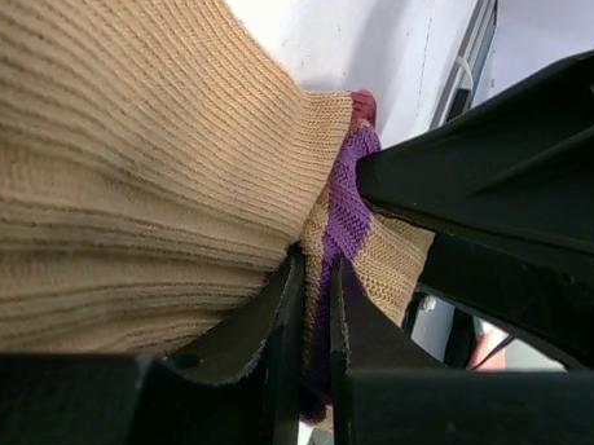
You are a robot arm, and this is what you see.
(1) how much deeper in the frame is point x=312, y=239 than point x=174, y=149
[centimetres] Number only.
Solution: 4.6
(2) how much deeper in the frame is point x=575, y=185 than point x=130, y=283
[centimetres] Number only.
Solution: 3.1
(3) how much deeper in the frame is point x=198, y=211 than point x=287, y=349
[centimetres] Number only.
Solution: 2.7
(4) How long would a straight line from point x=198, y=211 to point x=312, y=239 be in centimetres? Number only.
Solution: 4.3
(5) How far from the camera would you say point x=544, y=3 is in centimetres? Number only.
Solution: 50.3
